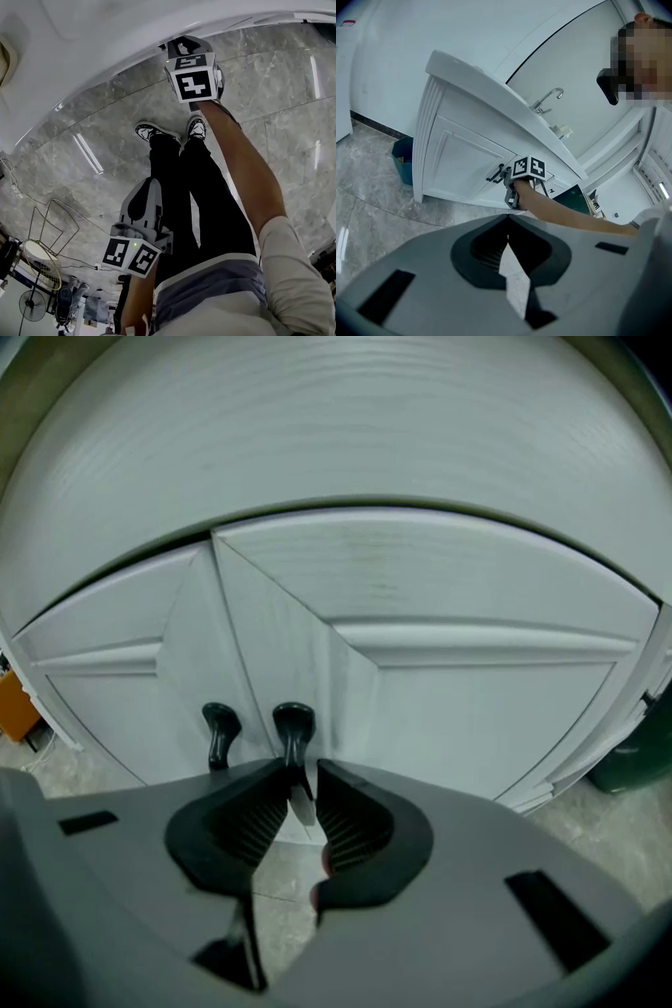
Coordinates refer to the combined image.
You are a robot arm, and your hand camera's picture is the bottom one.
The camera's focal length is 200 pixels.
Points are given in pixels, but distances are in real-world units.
How far is the spot at pixel <365, 626> located from the spot at pixel <158, 779>?
about 11.2 inches

The spot at pixel <474, 764>: less than 2.2 inches from camera?
nope

Which one is less deep in the scene, the spot at pixel <163, 621> or the spot at pixel <125, 718>?
the spot at pixel <163, 621>

What distance separates the spot at pixel <133, 721> from the camera?
about 3.8 inches

nearer the camera? the spot at pixel <158, 779> or the spot at pixel <365, 626>
the spot at pixel <365, 626>

